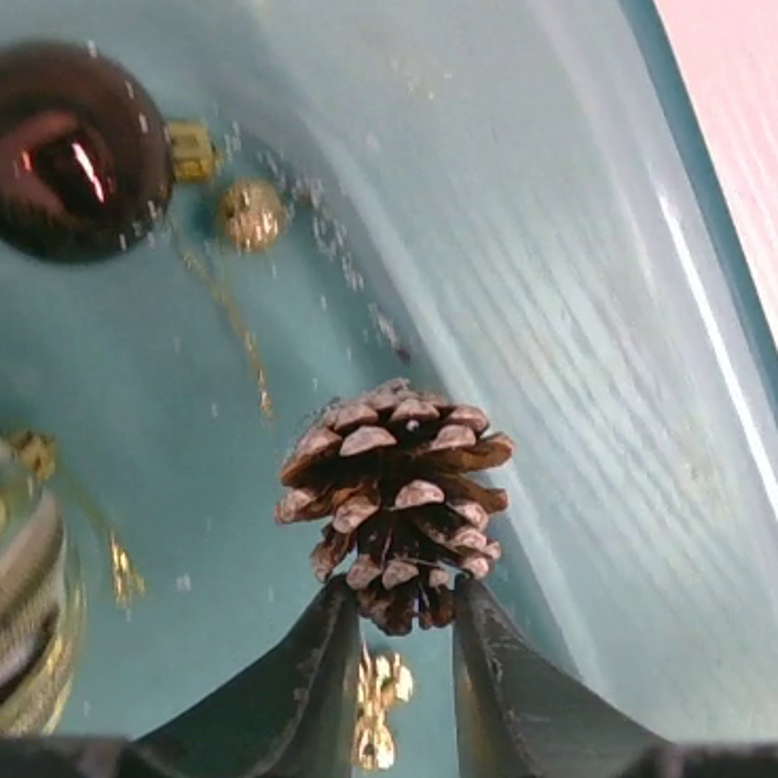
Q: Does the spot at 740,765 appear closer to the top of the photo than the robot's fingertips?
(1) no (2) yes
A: 1
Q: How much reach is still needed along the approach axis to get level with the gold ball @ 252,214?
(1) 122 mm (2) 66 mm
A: 2
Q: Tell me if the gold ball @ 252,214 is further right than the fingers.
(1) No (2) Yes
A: 1
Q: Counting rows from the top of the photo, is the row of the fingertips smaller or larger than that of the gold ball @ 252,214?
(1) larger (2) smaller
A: 1
